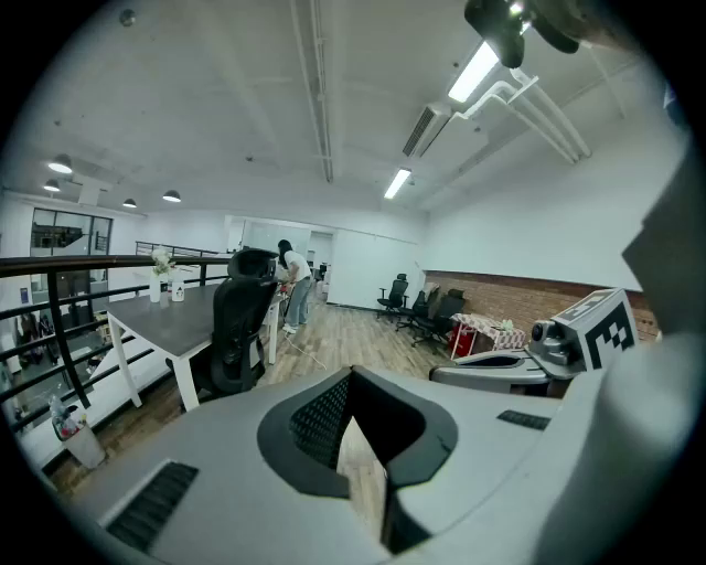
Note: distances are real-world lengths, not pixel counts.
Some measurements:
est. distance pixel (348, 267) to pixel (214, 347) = 3.80m.
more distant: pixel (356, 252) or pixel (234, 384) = Pixel (356, 252).
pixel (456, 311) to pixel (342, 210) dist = 3.41m.
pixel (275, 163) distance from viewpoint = 3.35m.
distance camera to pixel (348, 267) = 4.32m.
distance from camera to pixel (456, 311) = 2.47m.
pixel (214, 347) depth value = 0.62m.
